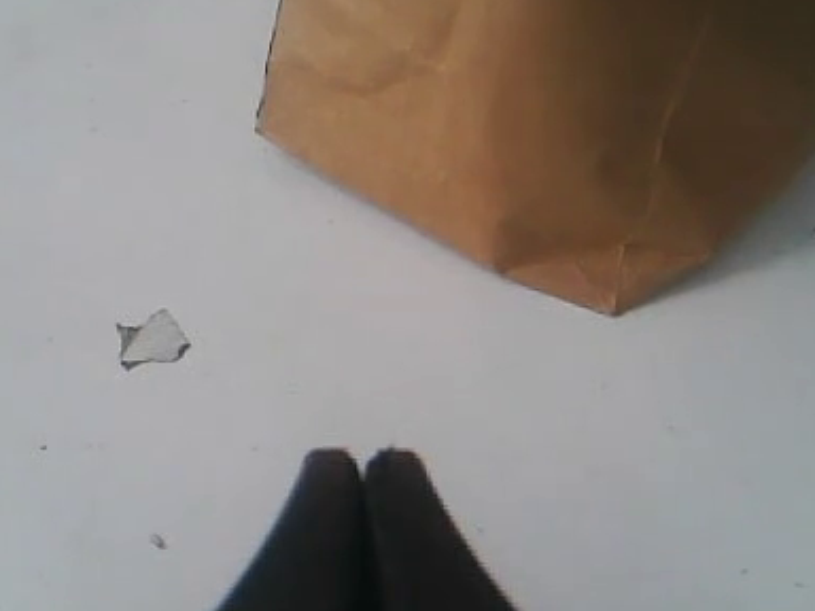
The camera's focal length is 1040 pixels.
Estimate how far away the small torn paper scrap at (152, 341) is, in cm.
29.5
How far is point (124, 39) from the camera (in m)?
0.435
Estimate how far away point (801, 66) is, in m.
0.300
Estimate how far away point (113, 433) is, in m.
0.280
